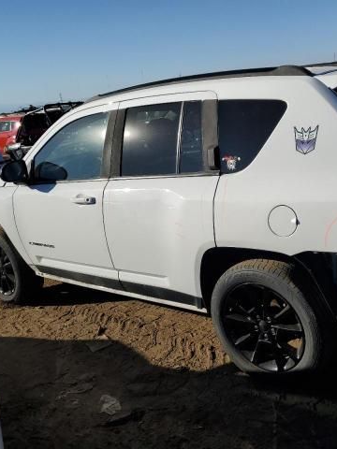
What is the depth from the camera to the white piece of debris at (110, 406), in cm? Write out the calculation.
Edges: (100, 407), (122, 407)
True size parallel to the image plane: about 13.9 cm
Size in pixels = 122 - 100 = 22 px
Focal length: about 490 px
Distance = focal length * true size / size in pixels = 490 * 13.9 / 22 = 309.6 cm
